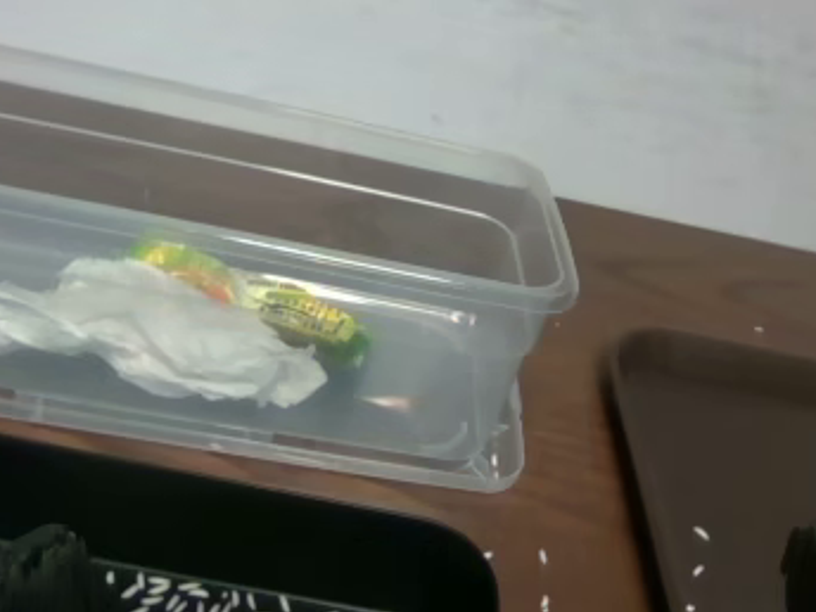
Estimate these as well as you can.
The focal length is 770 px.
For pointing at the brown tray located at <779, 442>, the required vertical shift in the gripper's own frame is down.
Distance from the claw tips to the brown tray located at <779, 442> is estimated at 36 cm.
